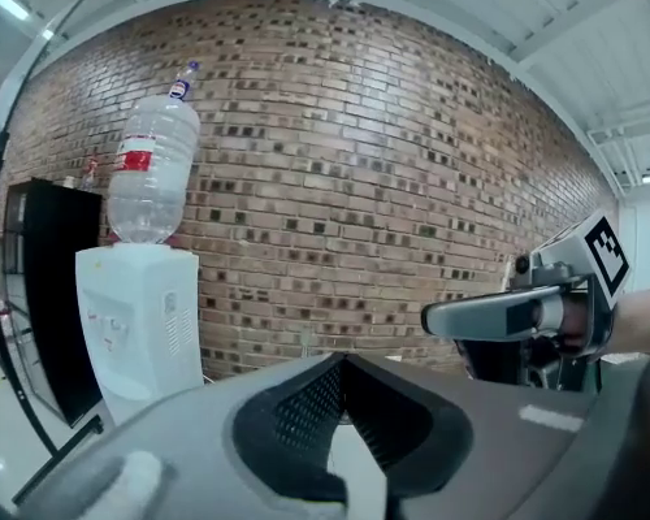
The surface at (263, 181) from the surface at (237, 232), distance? about 0.221 metres
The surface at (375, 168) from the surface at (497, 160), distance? about 0.771 metres
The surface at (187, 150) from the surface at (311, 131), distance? about 0.462 metres
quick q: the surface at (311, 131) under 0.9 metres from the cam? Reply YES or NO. YES
